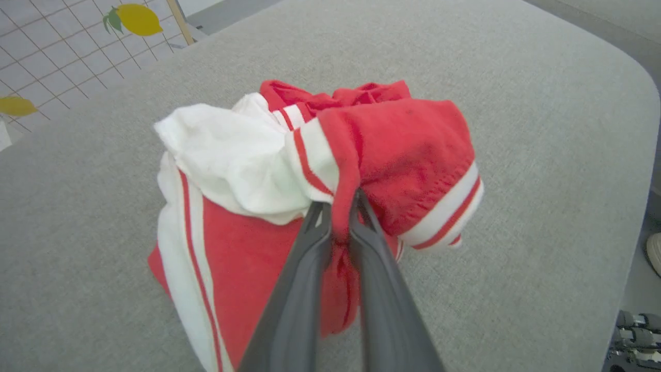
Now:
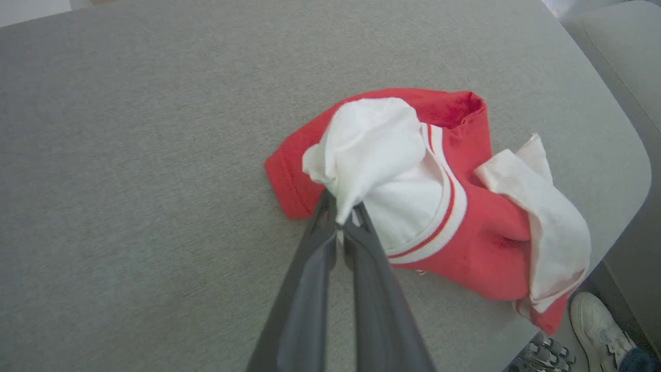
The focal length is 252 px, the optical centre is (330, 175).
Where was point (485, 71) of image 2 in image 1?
[402, 51]
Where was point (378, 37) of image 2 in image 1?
[272, 67]
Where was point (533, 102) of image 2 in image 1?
[471, 59]
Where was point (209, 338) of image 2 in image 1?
out of view
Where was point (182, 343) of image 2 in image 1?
out of view
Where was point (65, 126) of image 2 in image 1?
out of view
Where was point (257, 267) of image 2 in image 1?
out of view
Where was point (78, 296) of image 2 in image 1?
out of view
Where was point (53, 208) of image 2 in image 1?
out of view
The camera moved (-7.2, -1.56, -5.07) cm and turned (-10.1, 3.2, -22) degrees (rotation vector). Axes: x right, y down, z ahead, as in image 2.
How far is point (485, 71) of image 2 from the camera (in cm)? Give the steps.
In image 1: (402, 51)
Lens distortion: small
Corrected for the turn = (402, 51) rotated by (10.1, -3.2, 22) degrees = (446, 33)
Shift in x = 446 - 485 = -39 px
Pixels from centre = 446 - 330 = 116 px
Depth = (focal length * move right - pixels from centre * move ahead) / shift = (252 * (-7.2) - 116 * (-5.07)) / (-39) = (-1814.4 - (-588.12)) / (-39) = -1226.28 / (-39) = 31.4 cm
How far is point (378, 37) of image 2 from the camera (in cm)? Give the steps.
In image 1: (272, 67)
Lens distortion: small
Corrected for the turn = (272, 67) rotated by (10.1, -3.2, 22) degrees = (310, -10)
Shift in x = 310 - 378 = -68 px
Pixels from centre = 310 - 330 = -20 px
Depth = (focal length * move right - pixels from centre * move ahead) / shift = (252 * (-7.2) - (-20) * (-5.07)) / (-68) = (-1814.4 - 101.4) / (-68) = -1915.8 / (-68) = 28.2 cm
